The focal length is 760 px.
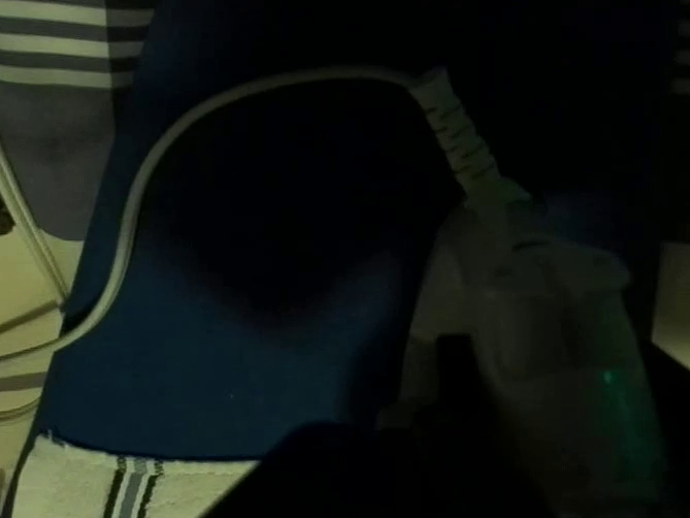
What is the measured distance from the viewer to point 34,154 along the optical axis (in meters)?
0.280

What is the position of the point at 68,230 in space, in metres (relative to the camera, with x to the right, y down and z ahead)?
(-0.102, -0.010, 0.294)

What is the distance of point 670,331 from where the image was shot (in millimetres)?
314

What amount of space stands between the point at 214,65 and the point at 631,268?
0.176 metres

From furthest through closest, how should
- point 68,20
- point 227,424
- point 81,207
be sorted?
point 227,424
point 81,207
point 68,20

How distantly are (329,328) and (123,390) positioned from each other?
0.085m

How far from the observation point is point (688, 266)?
300 mm

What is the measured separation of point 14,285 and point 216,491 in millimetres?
115

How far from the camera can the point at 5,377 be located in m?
0.330

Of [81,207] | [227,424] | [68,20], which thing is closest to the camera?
[68,20]

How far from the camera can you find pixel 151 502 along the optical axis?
32.4 cm

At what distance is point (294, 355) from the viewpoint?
30.1cm

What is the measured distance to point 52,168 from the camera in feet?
0.926

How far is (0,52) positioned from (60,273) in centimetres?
8.3

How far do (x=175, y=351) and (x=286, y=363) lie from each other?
0.042 metres

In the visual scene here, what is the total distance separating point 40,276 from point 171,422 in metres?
0.076

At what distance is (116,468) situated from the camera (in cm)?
31.8

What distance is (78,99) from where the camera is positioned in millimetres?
270

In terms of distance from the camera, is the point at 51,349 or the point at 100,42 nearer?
the point at 100,42

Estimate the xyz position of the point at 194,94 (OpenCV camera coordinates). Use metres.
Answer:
(-0.050, -0.055, 0.262)

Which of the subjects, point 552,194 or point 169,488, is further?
point 169,488

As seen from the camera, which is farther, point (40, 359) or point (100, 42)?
point (40, 359)

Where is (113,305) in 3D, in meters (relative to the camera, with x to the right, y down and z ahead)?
(-0.086, 0.018, 0.293)
